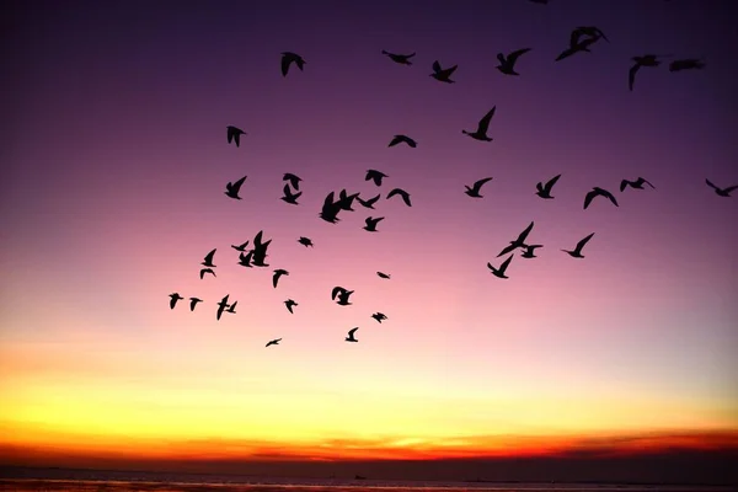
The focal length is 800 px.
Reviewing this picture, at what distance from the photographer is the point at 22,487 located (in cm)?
6594

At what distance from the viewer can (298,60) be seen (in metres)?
22.1

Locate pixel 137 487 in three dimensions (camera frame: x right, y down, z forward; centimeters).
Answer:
(-2267, 2364, 7788)

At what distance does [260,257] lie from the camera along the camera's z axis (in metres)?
24.6

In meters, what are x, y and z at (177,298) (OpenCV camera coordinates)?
(-7.13, 1.95, 29.67)

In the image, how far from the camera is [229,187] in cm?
2484

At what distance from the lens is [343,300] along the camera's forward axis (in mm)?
27203

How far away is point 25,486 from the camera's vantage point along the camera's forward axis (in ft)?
229

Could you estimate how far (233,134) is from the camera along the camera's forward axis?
25062 millimetres

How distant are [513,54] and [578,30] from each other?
1.91 metres

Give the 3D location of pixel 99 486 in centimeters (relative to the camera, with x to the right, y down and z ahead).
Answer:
(-2687, 2393, 7925)

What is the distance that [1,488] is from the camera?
60.6m

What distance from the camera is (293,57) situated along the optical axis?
2219 centimetres

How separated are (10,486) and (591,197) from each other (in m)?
62.9
